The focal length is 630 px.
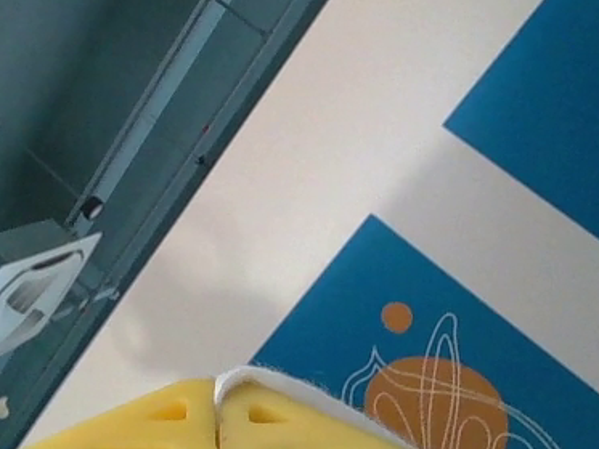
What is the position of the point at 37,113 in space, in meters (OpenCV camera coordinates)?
(-1.465, -0.625, 3.357)

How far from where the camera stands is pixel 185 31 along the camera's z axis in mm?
3265

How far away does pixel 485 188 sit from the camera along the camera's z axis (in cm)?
69.8

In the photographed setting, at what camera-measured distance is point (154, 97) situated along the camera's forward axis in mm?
3404

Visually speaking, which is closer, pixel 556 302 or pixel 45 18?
pixel 556 302

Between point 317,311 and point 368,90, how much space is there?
0.266 m

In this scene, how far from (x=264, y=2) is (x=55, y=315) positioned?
2.350 meters

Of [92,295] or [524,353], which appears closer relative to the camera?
[524,353]

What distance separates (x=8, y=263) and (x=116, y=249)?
3.214ft

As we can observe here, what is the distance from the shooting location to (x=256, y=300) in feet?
2.596

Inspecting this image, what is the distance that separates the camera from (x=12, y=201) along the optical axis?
3.646m

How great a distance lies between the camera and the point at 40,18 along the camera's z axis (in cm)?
293.0

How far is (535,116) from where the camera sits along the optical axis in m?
0.674

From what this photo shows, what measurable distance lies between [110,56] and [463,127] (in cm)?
306.8

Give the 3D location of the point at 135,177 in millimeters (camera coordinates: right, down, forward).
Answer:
(-987, -286, 3714)

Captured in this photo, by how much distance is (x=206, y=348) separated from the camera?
822 mm

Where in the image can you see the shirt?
(293, 385)

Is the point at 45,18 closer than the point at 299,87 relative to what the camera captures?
No
